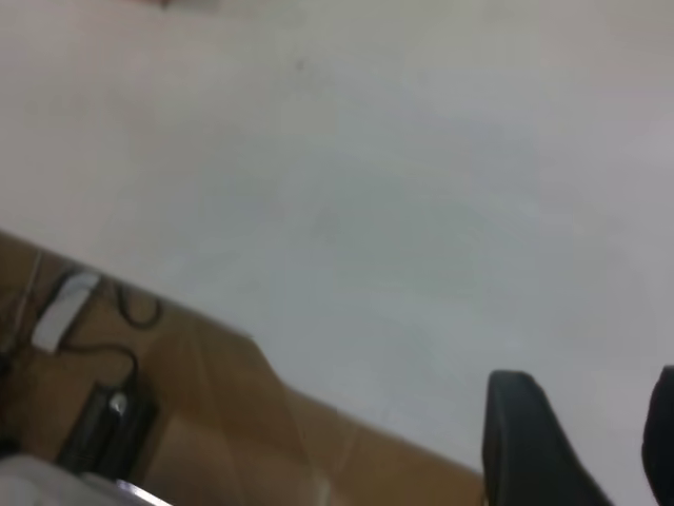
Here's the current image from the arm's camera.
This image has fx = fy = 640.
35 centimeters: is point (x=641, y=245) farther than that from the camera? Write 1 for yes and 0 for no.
1
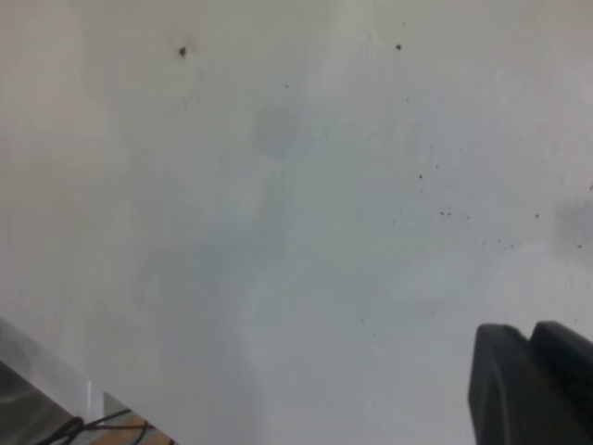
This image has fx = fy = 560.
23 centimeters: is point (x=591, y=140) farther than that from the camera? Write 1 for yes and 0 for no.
0
